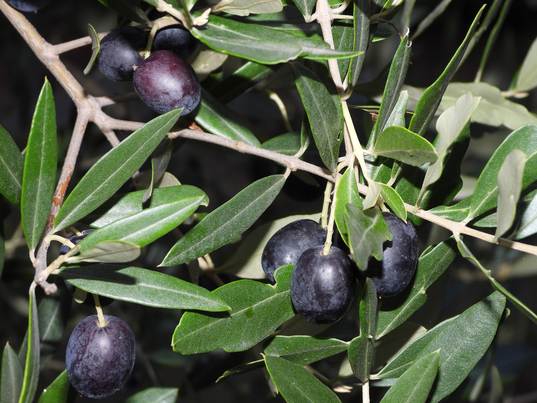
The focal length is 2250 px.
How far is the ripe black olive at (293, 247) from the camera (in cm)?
66.4
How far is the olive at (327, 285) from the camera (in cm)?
65.0
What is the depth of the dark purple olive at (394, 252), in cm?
66.0
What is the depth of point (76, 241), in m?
0.62
